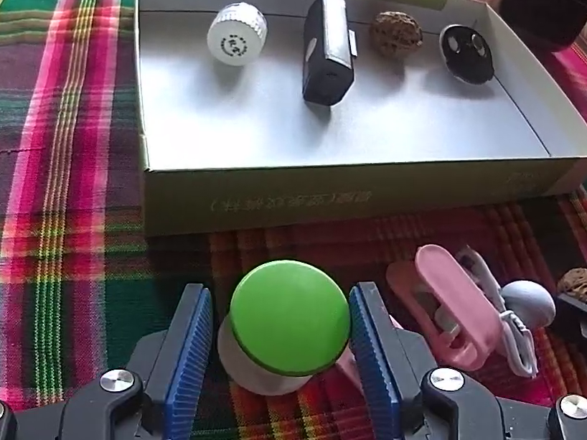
Operator: Asked which side of the black disc the white cap at (237, 33) is on, which answer would be a lie, left or right?
[A] right
[B] left
Robot: A
Operator: After the white cap at (237, 33) and the black disc trade places, the white cap at (237, 33) ends up on which side of where it started in the image, left or right?
[A] left
[B] right
Robot: B
Operator: Which direction of camera yaw, right or left, would bring the walnut closer to the middle of the image?
[A] right
[B] left
Robot: A
Operator: Does `assert z(the green-topped white knob) <= z(the black disc)` pass, with z the distance along the camera's optical axis?
[A] no
[B] yes
Robot: B
Operator: If the arm on the image's left takes whichever of the two is further left, which does it take, the green-topped white knob or the walnut?
[A] the walnut
[B] the green-topped white knob
Robot: B
